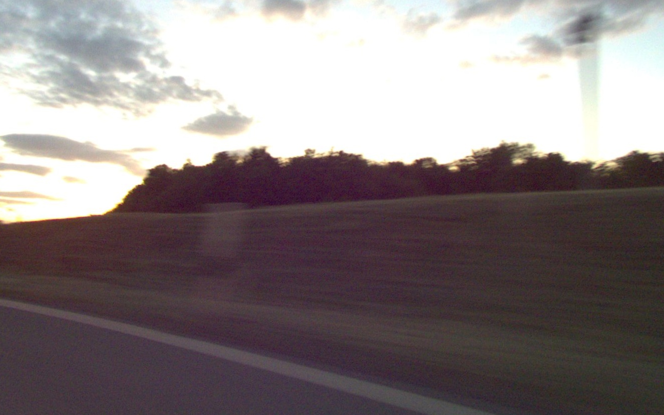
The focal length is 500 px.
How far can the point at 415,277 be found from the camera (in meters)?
8.68

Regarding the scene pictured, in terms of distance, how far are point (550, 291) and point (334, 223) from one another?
526cm

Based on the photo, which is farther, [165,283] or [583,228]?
[165,283]

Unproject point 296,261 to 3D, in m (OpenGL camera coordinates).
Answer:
(-0.75, -1.08, -10.12)

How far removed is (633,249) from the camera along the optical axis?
8.26m

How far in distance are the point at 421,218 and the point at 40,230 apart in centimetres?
1193

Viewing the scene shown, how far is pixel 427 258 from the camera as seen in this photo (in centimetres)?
938

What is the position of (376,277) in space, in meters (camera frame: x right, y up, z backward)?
(0.77, -1.20, -8.93)

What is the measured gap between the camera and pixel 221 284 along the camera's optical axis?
9.76 meters

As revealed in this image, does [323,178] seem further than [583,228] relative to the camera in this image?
Yes

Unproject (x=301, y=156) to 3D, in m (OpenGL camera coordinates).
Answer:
(-4.88, 7.81, -78.61)

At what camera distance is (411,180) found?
8066cm

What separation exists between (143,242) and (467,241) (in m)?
8.34

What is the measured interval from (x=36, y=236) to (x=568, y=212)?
14532mm

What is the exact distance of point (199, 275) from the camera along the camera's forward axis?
410 inches

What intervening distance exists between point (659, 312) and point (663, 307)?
0.55ft

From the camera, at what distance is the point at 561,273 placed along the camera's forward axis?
7974 millimetres

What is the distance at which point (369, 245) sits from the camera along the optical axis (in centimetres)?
1037

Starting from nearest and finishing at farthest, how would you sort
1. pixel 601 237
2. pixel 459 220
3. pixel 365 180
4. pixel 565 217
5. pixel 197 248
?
pixel 601 237 < pixel 565 217 < pixel 459 220 < pixel 197 248 < pixel 365 180

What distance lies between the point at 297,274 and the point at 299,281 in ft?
1.04

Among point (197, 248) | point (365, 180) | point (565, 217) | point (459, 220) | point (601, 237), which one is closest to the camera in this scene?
point (601, 237)

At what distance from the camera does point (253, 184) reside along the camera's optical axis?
7523cm

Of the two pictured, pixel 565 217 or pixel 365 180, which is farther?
pixel 365 180
